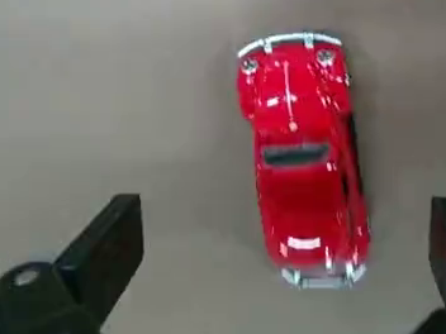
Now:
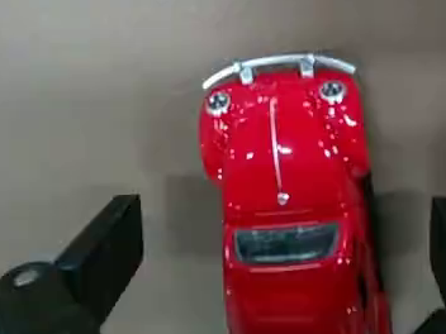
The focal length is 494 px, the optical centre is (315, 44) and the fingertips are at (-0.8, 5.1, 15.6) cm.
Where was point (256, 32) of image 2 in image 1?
[278, 3]
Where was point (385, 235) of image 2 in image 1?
[368, 151]
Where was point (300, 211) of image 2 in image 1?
[304, 136]
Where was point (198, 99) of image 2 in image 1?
[234, 62]
